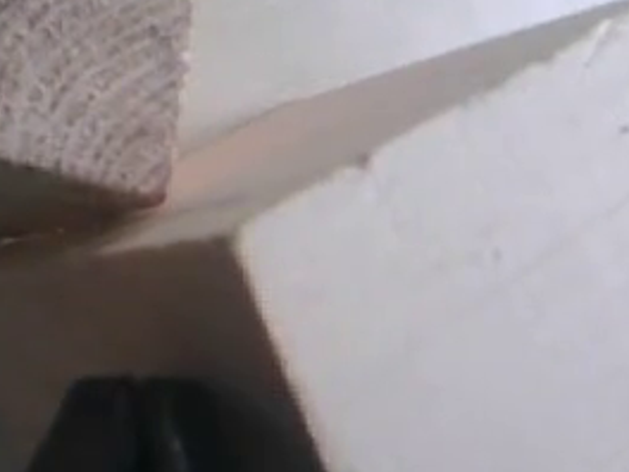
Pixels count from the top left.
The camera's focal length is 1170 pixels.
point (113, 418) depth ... 104 millimeters.
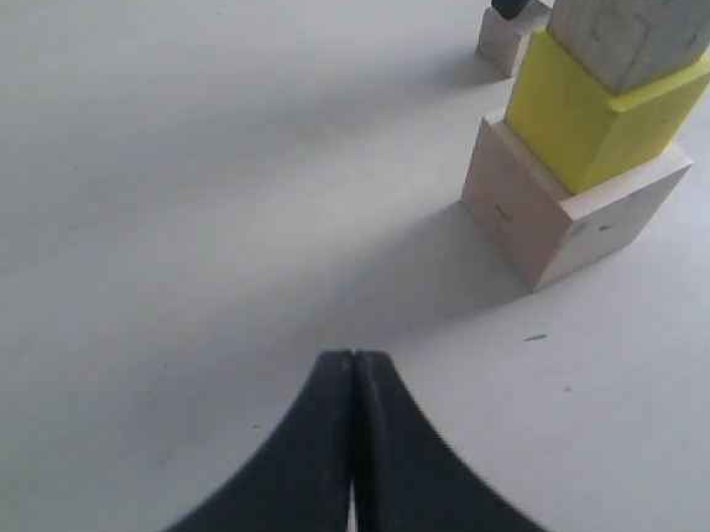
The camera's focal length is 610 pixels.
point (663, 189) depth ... 333 millimeters.
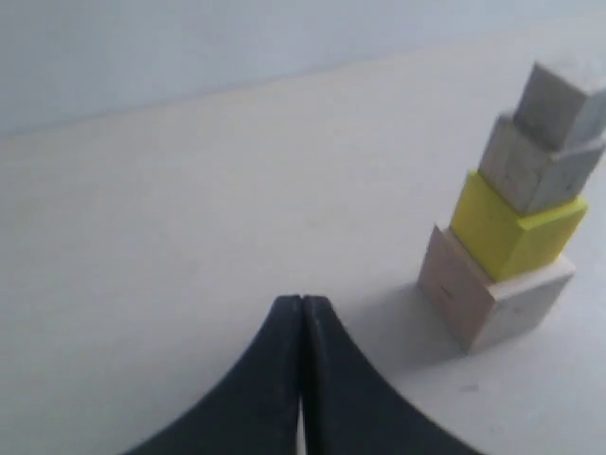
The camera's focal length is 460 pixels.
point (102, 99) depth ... 600 millimeters.
